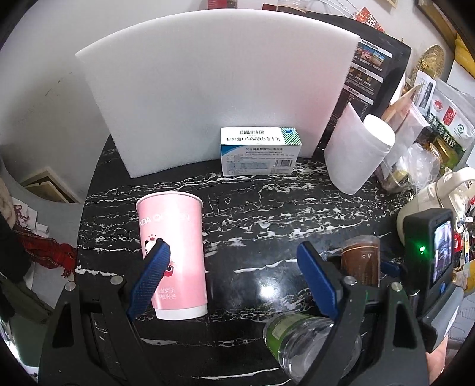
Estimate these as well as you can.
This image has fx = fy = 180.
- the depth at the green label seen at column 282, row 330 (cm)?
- The camera is 13.4 cm from the green label seen at column 282, row 330.
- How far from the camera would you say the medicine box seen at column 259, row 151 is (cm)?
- Looks like 26.8 cm.
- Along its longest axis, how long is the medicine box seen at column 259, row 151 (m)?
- It measures roughly 0.123 m.
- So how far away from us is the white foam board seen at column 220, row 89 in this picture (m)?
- Looks like 0.213 m.
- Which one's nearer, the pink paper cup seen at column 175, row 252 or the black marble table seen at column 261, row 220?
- That would be the pink paper cup.
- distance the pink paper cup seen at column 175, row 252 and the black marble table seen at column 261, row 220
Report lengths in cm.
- That's roughly 14.3 cm.
